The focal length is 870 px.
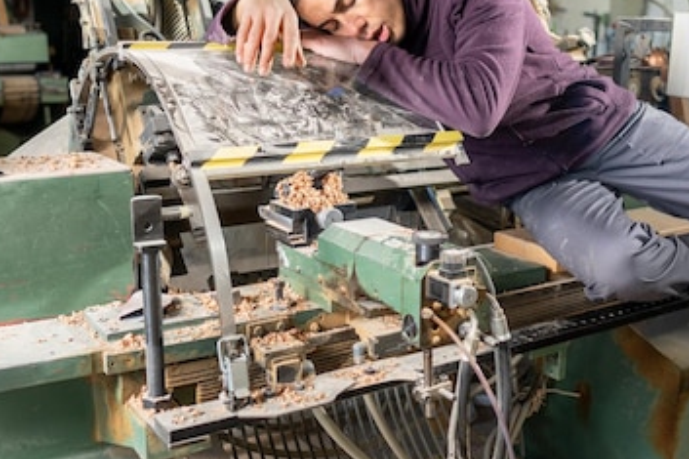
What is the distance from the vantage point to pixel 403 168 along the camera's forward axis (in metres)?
2.00

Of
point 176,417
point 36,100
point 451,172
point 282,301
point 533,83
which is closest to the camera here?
point 176,417

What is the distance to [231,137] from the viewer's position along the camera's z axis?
4.04ft

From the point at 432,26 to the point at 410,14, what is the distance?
0.17ft

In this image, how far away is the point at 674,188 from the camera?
1.83 m

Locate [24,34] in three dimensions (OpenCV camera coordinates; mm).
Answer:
(-1764, -1078, 4850)

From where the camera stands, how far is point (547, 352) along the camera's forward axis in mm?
1588

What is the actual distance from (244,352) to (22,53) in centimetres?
418

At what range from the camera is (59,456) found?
4.40ft

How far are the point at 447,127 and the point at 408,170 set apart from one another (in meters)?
0.60

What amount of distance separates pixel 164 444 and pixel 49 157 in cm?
59

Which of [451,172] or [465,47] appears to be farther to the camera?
[451,172]

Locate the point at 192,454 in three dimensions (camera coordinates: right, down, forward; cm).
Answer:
(-22, 33, 129)

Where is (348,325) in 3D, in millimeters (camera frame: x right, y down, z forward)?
(6, 146, 1335)

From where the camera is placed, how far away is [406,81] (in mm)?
1398

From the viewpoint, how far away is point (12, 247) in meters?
1.33

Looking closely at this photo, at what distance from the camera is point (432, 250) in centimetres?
108

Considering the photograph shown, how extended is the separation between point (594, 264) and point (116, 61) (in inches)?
38.1

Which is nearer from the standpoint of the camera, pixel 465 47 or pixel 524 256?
pixel 465 47

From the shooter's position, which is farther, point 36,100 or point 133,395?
point 36,100

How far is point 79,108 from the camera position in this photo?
2.01 m

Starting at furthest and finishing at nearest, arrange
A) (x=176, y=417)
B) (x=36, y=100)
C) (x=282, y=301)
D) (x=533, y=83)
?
(x=36, y=100), (x=533, y=83), (x=282, y=301), (x=176, y=417)

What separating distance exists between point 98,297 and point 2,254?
0.53 ft
